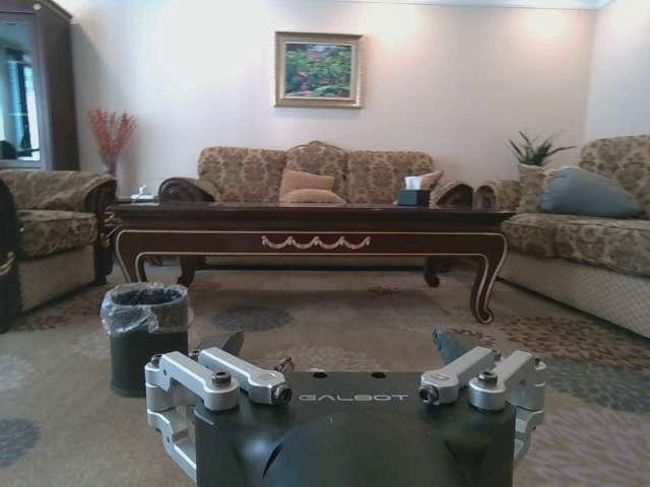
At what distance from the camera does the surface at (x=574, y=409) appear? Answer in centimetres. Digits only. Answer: 106.2
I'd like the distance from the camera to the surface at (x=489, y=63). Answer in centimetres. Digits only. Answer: 366.7
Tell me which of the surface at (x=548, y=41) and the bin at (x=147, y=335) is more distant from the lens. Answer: surface at (x=548, y=41)
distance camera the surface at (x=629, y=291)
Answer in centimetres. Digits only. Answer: 156.7
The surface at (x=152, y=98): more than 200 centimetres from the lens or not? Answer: Yes.
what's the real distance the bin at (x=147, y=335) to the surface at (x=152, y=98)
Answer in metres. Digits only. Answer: 3.144
